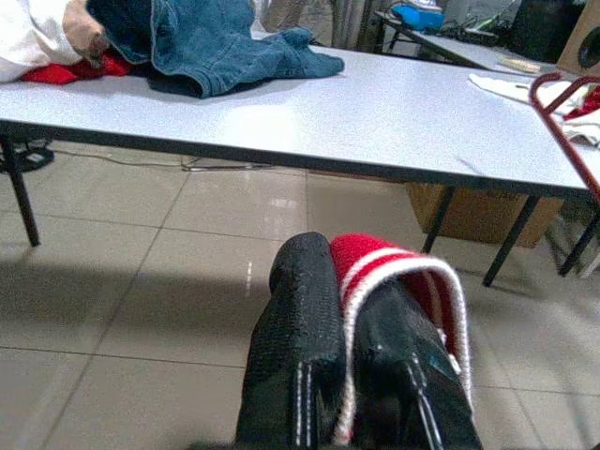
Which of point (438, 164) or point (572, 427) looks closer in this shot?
point (438, 164)

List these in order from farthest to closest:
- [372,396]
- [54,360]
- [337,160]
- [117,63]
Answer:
[54,360]
[117,63]
[337,160]
[372,396]

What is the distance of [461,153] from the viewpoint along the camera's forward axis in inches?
18.26

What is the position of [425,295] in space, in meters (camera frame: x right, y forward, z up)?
(0.025, 0.077, -0.014)

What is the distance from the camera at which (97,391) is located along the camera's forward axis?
87.1 centimetres

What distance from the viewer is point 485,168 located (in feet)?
1.42

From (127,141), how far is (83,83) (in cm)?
14.8

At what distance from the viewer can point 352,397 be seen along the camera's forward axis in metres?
0.06

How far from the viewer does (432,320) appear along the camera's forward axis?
0.08m

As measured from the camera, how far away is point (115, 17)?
1.538 feet

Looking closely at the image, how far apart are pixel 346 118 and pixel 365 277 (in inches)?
18.21

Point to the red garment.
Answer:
(352, 250)

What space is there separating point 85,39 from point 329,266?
1.623 feet

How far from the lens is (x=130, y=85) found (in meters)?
0.47

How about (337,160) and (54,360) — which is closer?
(337,160)

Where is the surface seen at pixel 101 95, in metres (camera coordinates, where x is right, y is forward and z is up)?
(-0.232, 0.434, 0.150)

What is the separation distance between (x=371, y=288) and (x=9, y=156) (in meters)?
1.41

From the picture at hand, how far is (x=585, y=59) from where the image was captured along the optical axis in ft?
3.79
